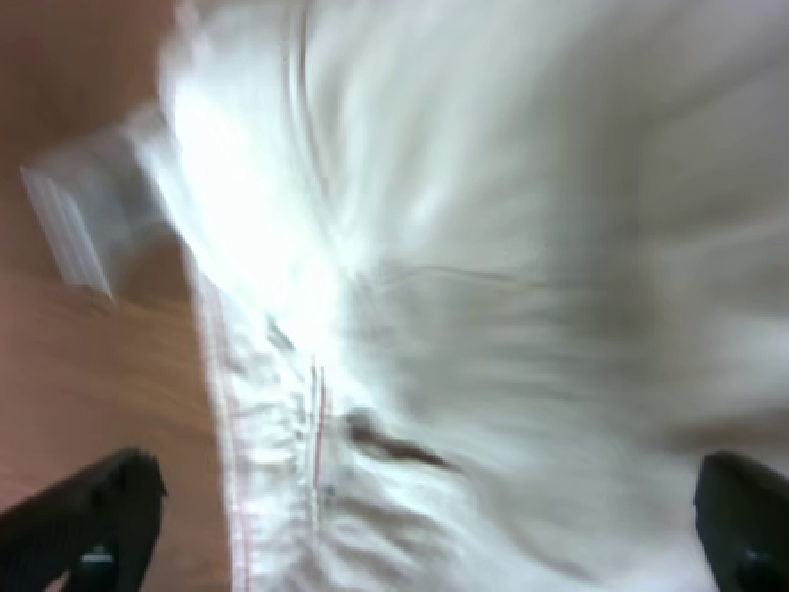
Q1. How much should the hand move up or down, in its own frame, to line up with the beige garment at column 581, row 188?
A1. 1.4 cm up

Q2. If the gripper moves 6 cm in the direction it points, is it still short of the beige garment, or not?
[A] Yes
[B] No
A2. A

Q3. left shift needed to align gripper with the beige garment?
[A] No
[B] Yes
A3. A

